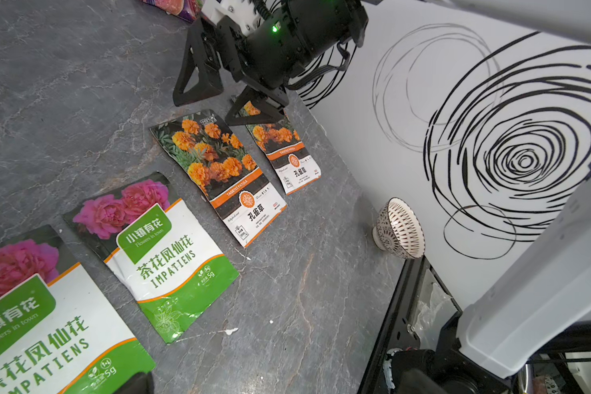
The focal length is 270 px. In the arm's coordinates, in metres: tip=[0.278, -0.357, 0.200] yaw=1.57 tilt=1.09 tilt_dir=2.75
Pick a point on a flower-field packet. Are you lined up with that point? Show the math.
Flower-field packet: at (20, 349)
Spot straight below the gripper: (143, 380)
Offset right in the picture ≈ -0.089 m
Offset up in the picture ≈ 0.019 m
Picture right, in the arm's axes = (cos(yaw), sin(yaw)) = (cos(1.57), sin(1.57)) = (0.001, 1.000)
Picture up, in the arm's axes = (-sin(yaw), cos(yaw)) = (-1.000, 0.001)
Move = offset right × picture right + offset up × picture up = -0.089 × (0.001, 1.000) + 0.019 × (-1.000, 0.001) = (-0.019, -0.089) m
Goal = tip + move = (0.278, -0.357) + (-0.019, -0.089) = (0.259, -0.446) m
Length of the move = √((-0.019)² + (-0.089)²) = 0.091 m
Lined up (within 0.02 m)? 0.091 ≥ 0.02, so no
